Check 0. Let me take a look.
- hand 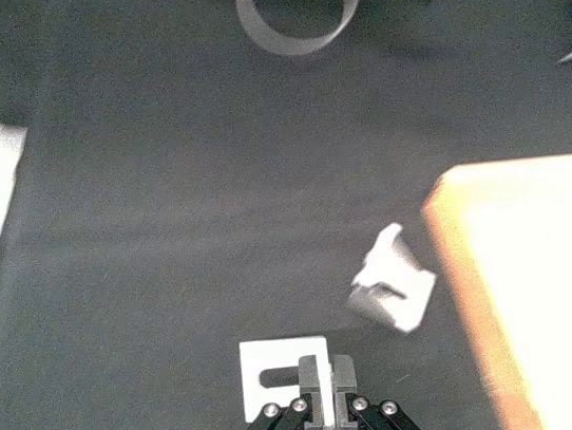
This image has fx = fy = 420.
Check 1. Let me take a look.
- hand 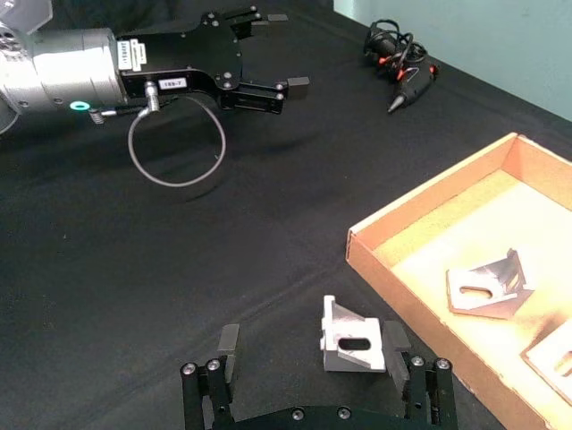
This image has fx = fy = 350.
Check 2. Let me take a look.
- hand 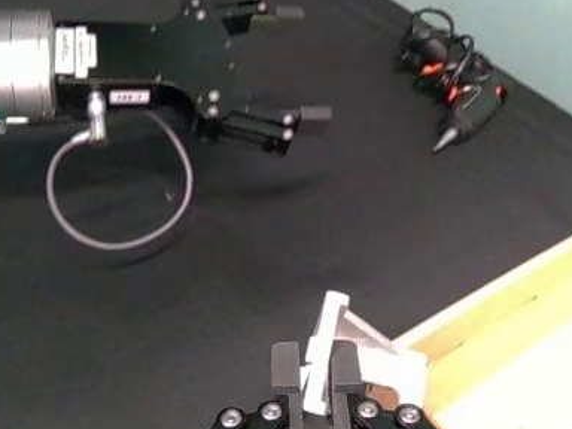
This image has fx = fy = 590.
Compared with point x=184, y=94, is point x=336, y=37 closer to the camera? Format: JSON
{"answer": false}
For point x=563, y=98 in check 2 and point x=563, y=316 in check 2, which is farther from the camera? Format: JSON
{"answer": "point x=563, y=98 in check 2"}
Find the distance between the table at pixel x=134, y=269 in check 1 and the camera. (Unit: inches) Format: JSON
{"answer_in": 11.5}
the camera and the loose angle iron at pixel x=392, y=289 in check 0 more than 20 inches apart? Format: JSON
{"answer": false}
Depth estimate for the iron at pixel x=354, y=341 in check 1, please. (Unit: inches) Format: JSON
{"answer_in": 9.4}
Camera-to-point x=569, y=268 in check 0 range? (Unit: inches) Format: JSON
{"answer_in": 10.4}
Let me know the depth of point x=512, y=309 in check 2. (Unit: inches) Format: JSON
{"answer_in": 14.0}
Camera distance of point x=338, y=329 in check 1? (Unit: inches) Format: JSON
{"answer_in": 9.5}
